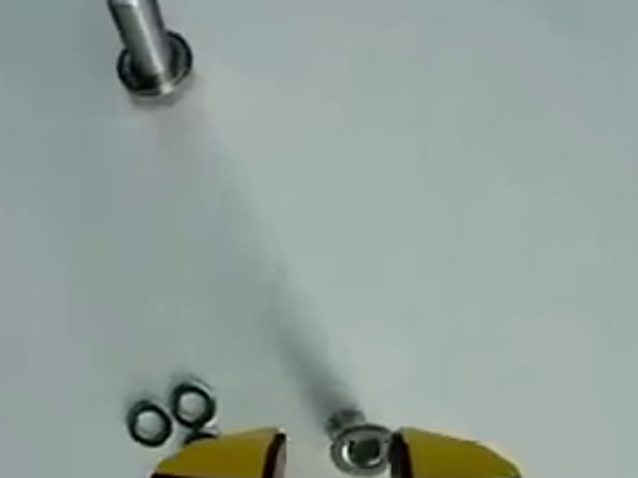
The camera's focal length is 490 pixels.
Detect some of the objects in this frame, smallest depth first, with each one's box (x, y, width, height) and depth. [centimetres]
1. silver metal bolt: [326, 408, 68, 68], 18.3 cm
2. small metal nut: [126, 399, 49, 49], 18.4 cm
3. small metal nut: [168, 378, 51, 53], 18.8 cm

